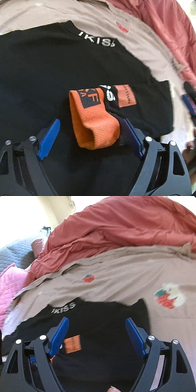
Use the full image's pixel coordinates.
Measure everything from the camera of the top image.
<question>How big is the depth gap between the orange label at [126, 96] and the spot at pixel [19, 86]?</question>
<answer>76 millimeters</answer>
<question>How big is the depth gap between the spot at pixel [118, 52] and the spot at pixel [136, 112]?</question>
<answer>27 millimeters</answer>
<question>How big is the depth gap between the spot at pixel [87, 52] and the spot at pixel [20, 67]?</question>
<answer>59 millimeters</answer>
<question>What's the distance from my viewpoint to the spot at pixel [62, 62]?</question>
<answer>129 millimeters</answer>
